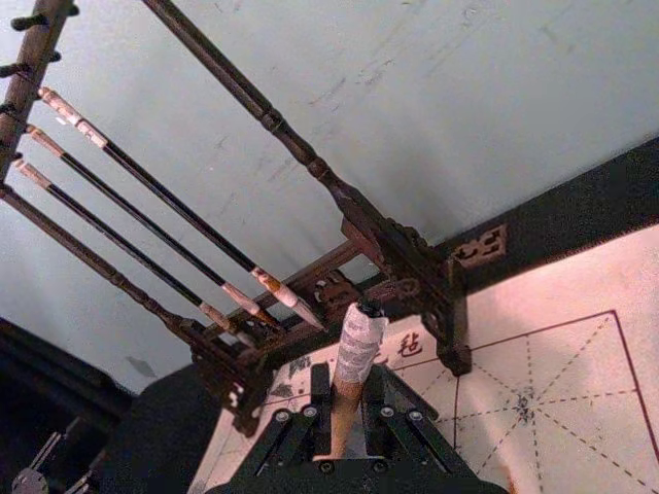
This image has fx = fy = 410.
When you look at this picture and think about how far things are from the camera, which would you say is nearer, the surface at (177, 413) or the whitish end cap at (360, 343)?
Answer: the whitish end cap at (360, 343)
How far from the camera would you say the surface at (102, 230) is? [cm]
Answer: 33.1cm
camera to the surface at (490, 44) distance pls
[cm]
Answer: 28.3cm
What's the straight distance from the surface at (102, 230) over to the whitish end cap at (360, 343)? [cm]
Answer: 27.6cm
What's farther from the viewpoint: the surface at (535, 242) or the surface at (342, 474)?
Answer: the surface at (535, 242)
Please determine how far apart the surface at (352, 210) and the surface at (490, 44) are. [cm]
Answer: 15.5cm
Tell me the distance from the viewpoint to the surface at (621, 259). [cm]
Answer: 24.2cm
